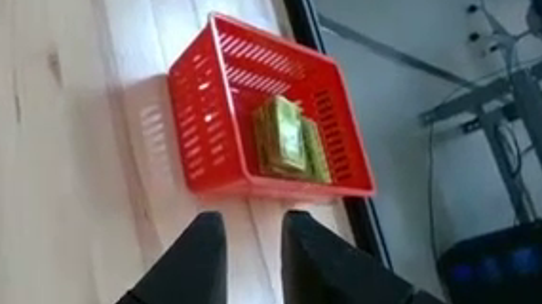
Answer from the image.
Query: Which of the two, the surface at (x=244, y=71) or the surface at (x=88, y=179), is further from the camera? Return JSON.
Result: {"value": "surface at (x=244, y=71)"}
Query: Which has more distance from the camera: the surface at (x=523, y=44) or the surface at (x=265, y=14)? Return JSON.
Result: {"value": "surface at (x=523, y=44)"}
Query: Give me the difference in range between the surface at (x=434, y=192) and the surface at (x=385, y=297), the first being farther. In m, please. Return JSON.
Result: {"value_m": 2.993}
Query: Checking: how far is the surface at (x=434, y=46) from my camera right now? In m, please. Return JSON.
Result: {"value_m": 3.837}
Query: how far away is the surface at (x=523, y=44) from the surface at (x=434, y=46)
In m, please. Return JSON.
Result: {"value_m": 0.705}
